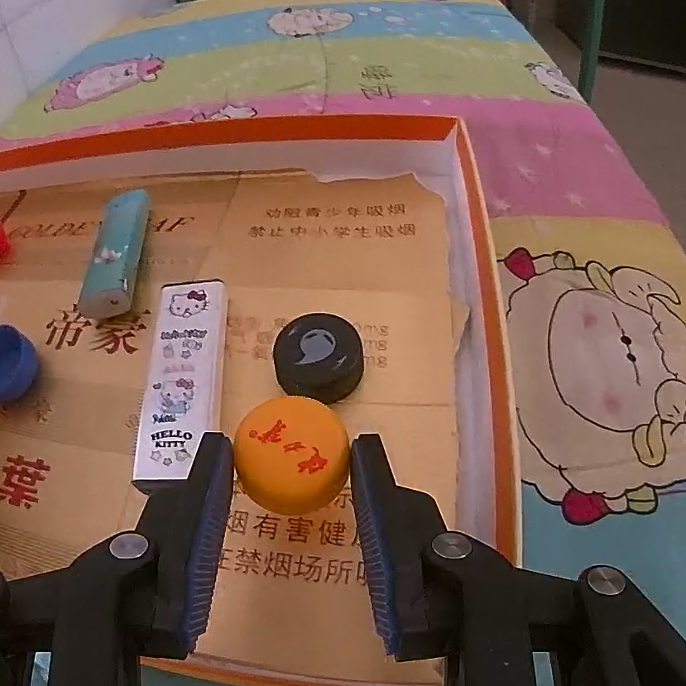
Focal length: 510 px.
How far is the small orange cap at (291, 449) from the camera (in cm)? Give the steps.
Actual size ≈ 3.0 cm
Edges: (291, 396), (291, 515)
Size in the image = 515 − 396 = 119 px
Distance = focal length × actual size / size in the image = 510 × 3.0 / 119 = 12.9 cm
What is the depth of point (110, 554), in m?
0.07
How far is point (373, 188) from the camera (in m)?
0.24
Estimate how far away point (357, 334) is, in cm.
16.6
